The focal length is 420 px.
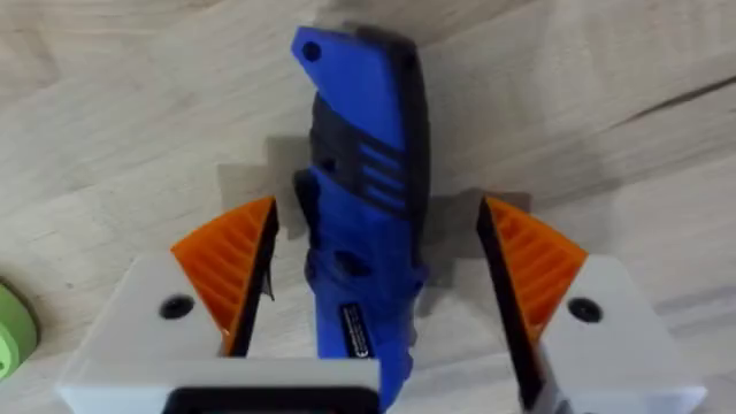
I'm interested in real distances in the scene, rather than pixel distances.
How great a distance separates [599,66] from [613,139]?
35 millimetres

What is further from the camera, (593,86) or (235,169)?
(235,169)

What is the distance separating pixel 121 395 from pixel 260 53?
138 millimetres

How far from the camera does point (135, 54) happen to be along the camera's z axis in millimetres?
184

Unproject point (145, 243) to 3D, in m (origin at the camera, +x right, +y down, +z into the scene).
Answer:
(-0.124, 0.023, 0.229)

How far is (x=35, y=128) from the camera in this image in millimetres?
201

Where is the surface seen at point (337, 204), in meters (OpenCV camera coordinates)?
(-0.014, 0.001, 0.170)

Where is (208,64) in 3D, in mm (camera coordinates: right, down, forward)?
(-72, -60, 185)

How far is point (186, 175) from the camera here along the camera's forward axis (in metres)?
0.209

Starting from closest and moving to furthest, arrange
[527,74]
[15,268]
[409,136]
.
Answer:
[409,136] < [527,74] < [15,268]

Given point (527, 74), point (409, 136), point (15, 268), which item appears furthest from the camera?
point (15, 268)

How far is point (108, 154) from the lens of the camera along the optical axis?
0.676 ft

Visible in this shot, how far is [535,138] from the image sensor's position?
0.638 feet

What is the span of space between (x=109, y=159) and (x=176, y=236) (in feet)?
0.165

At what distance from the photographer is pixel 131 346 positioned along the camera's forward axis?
0.354ft

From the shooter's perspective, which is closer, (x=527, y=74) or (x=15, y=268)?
(x=527, y=74)

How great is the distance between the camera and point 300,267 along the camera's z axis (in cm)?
23.3

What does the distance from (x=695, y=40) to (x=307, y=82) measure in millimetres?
163

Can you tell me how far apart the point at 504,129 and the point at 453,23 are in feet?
0.172

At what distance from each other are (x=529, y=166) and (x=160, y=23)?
6.93 inches

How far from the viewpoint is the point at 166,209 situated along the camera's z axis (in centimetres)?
21.9

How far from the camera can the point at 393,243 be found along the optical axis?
17.6cm

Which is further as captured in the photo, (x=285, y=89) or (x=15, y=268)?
(x=15, y=268)
